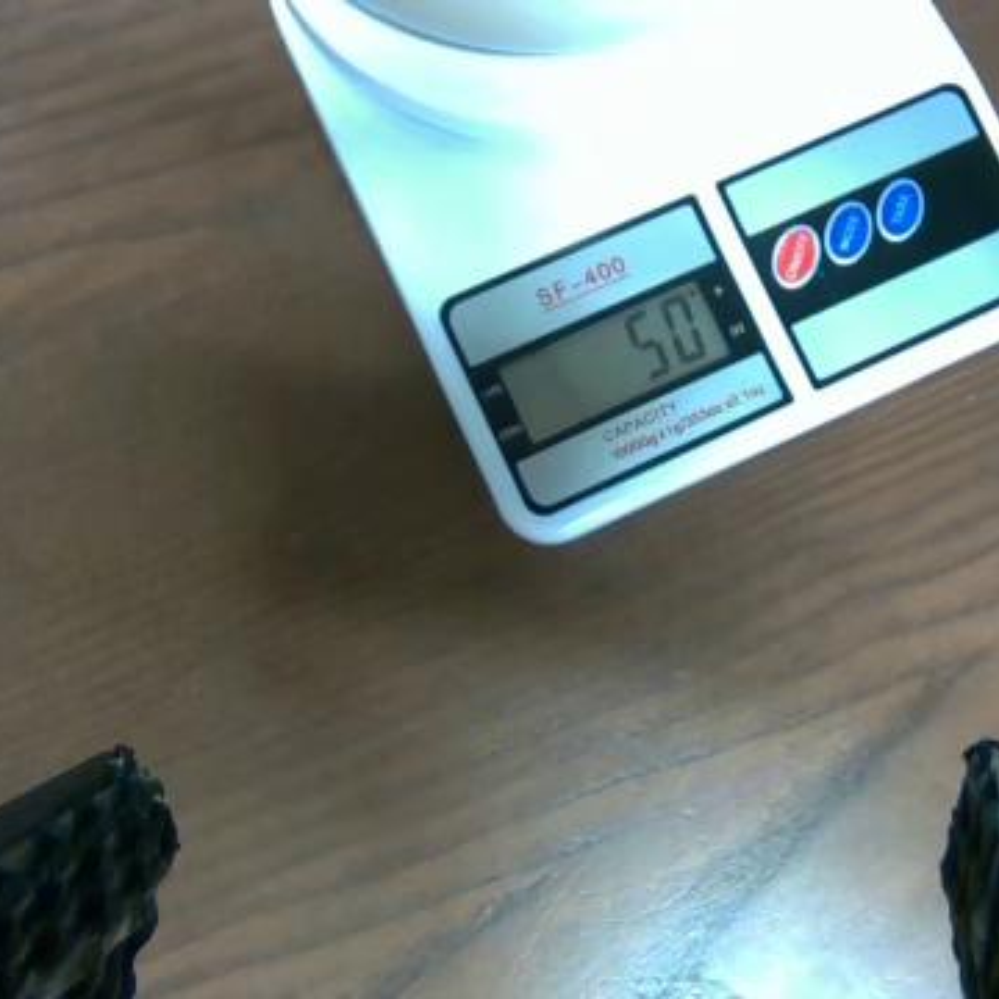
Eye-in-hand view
the display at (653, 345) depth along approach from the jaw tips:
136 millimeters
gripper approach distance the scale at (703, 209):
154 millimeters
Image up/down needed from the tool axis for the scale:
up
